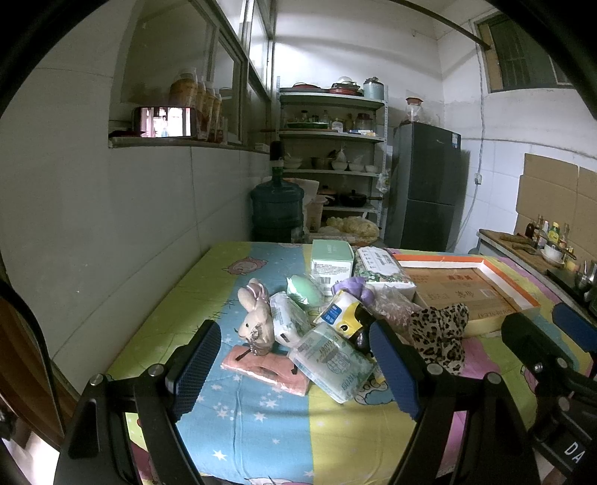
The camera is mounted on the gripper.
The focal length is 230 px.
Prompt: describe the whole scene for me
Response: a table with a colorful cloth holds a pile of mixed items, including soft toys, plastic-wrapped packs and boxes, with black gripper parts in the foreground. behind it there's a metal shelf full of kitchenware, a dark fridge and a big water jug. a counter with bottles and bowls runs along the right side.

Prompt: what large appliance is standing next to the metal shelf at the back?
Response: a dark grey fridge is standing next to the shelf.

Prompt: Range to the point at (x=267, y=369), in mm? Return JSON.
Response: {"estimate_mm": 219}

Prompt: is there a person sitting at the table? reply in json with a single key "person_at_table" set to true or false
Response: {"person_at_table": false}

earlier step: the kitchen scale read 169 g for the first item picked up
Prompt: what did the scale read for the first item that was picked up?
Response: 169 g

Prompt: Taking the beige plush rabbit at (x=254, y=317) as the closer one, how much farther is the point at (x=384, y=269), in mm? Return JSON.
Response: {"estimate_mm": 71}

